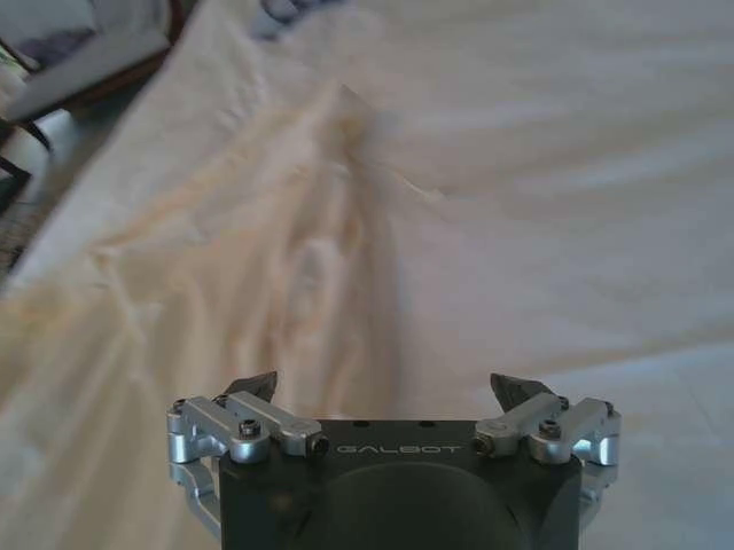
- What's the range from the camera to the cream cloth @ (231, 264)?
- Approximately 466 mm.
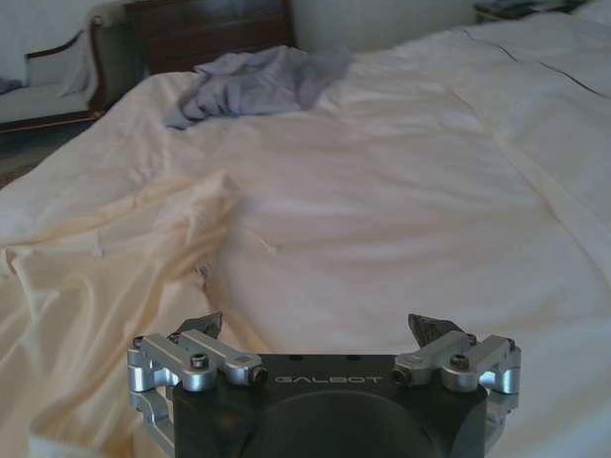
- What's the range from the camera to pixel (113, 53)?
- Approximately 2798 mm.
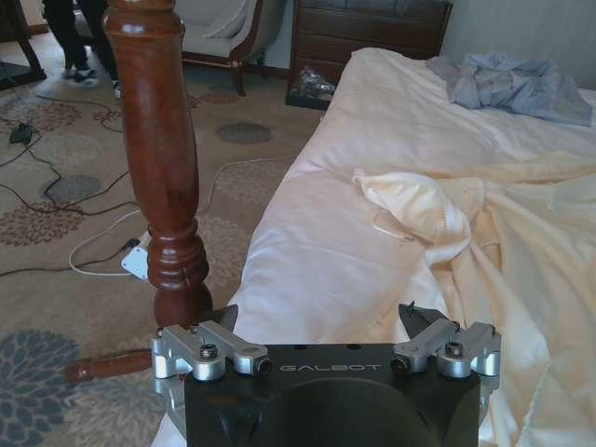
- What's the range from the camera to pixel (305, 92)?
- Approximately 2922 mm.
